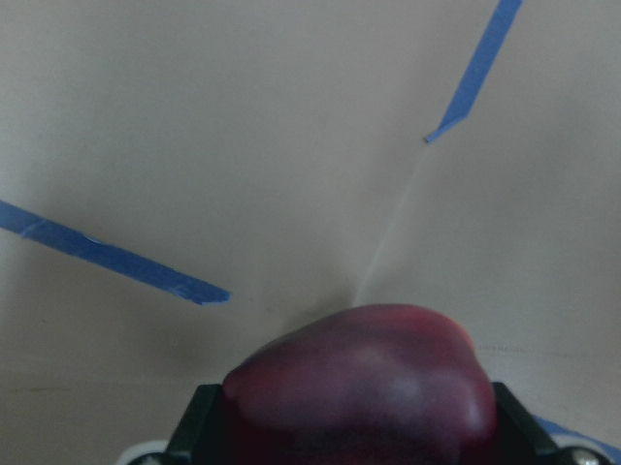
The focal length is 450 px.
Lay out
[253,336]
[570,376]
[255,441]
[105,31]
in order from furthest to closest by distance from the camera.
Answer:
[570,376] > [253,336] > [105,31] > [255,441]

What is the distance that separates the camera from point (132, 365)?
0.20m

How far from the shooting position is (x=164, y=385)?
202mm

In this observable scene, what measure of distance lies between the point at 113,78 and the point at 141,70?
0.45 inches

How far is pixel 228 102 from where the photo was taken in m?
0.19

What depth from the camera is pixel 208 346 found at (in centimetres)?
20.2

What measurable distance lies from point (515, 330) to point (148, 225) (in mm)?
180

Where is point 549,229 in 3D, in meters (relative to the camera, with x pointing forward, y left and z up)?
(0.218, -0.111, 0.001)

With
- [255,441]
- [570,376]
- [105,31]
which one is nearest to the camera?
[255,441]

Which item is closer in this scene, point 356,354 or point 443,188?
point 356,354

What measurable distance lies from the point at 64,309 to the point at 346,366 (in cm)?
12.7

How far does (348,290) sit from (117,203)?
106mm

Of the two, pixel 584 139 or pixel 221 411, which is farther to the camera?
pixel 584 139

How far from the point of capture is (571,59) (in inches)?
8.05

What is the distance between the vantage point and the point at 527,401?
23.2 cm

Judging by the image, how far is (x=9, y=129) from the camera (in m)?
0.18

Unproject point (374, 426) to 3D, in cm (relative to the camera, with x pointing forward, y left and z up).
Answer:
(13.4, -1.6, -5.8)

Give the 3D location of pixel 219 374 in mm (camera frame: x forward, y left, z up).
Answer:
(205, 45, -65)

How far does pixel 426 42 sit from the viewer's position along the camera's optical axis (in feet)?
0.64

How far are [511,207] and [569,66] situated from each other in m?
0.07

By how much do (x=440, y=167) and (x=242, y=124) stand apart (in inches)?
3.51

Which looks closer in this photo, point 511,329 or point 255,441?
point 255,441

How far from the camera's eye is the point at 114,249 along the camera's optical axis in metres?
0.19
